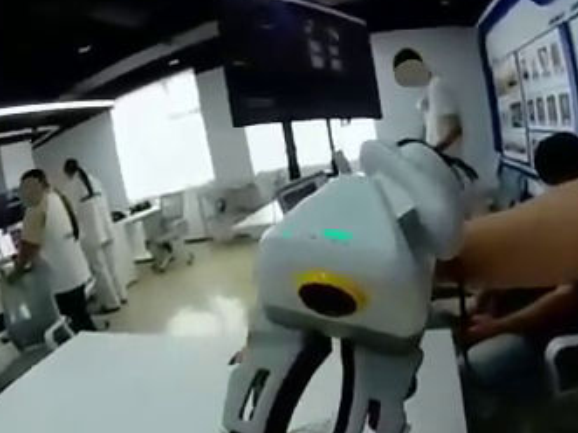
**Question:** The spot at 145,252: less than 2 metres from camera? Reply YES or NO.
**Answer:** NO.

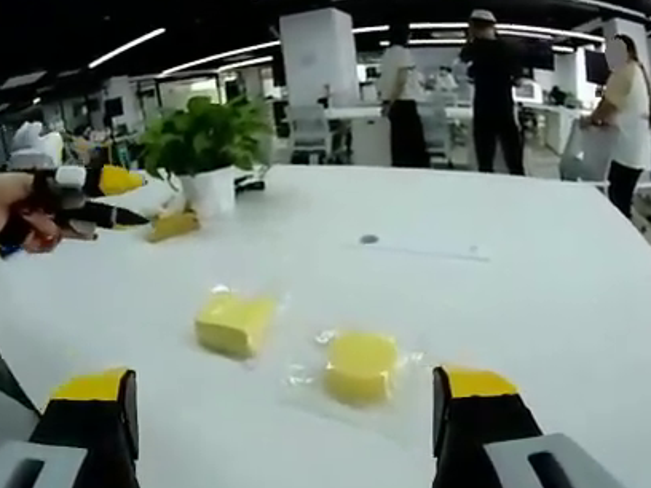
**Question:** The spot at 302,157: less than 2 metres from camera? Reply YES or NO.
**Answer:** NO.

